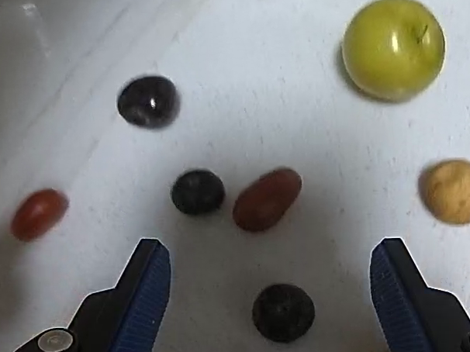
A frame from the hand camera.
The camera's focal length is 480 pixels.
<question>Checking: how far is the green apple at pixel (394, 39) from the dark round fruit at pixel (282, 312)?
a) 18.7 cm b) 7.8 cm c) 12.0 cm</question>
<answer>c</answer>
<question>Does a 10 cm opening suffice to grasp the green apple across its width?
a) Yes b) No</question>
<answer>a</answer>
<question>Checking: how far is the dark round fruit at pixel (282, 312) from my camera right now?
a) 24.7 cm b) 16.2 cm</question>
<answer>b</answer>
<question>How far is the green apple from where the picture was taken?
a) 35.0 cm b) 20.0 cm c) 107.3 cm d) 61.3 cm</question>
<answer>b</answer>
